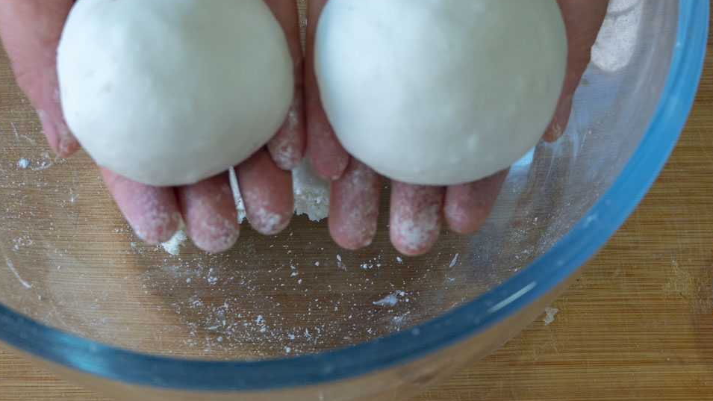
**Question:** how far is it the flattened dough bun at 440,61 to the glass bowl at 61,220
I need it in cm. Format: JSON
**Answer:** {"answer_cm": 15.9}

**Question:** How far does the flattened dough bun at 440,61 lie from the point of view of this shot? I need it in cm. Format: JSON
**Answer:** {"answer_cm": 37.8}

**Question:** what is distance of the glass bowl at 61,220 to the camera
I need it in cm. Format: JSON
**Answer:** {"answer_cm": 45.3}

